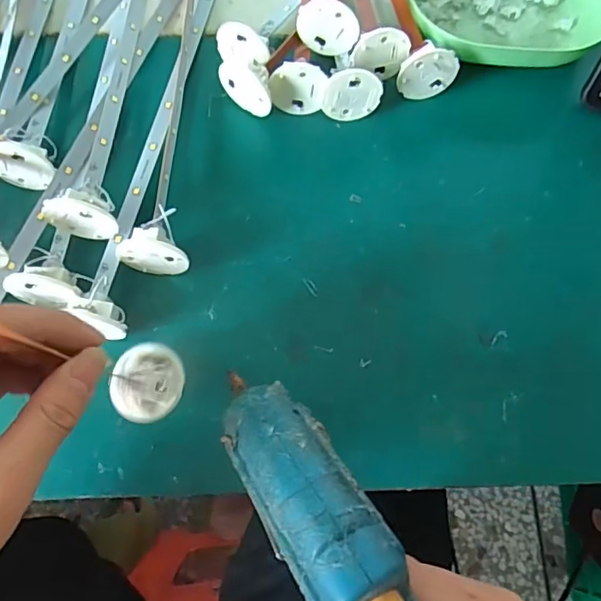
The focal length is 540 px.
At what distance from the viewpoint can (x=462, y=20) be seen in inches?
15.40

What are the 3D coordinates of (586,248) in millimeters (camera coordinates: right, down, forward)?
(180, -33, 339)

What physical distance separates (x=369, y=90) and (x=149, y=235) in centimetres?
16.6

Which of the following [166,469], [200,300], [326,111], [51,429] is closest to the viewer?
[51,429]

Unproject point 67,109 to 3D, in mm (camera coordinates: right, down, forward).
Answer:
(-157, -129, 363)

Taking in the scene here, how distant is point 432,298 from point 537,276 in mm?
70

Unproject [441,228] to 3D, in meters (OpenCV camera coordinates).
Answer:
(0.087, -0.045, 0.334)

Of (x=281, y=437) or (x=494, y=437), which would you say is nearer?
(x=281, y=437)

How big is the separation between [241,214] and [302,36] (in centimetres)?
12.5

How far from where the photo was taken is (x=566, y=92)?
36.8 cm

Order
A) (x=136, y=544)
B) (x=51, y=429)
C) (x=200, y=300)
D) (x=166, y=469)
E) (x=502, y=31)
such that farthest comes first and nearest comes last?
(x=136, y=544) → (x=502, y=31) → (x=200, y=300) → (x=166, y=469) → (x=51, y=429)

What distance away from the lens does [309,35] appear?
1.149ft

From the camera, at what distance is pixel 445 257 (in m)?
0.329

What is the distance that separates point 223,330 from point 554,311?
199mm

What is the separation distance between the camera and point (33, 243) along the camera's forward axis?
0.307 meters

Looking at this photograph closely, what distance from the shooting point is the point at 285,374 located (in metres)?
0.304

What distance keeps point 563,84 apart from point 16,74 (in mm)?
365

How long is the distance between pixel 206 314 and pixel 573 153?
0.859ft

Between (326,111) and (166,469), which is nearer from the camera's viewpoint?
(166,469)

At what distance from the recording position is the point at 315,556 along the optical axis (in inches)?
7.47

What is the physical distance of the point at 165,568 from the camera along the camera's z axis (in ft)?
2.198

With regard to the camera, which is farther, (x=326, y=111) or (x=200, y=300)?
(x=326, y=111)

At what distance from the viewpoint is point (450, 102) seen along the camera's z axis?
363 millimetres
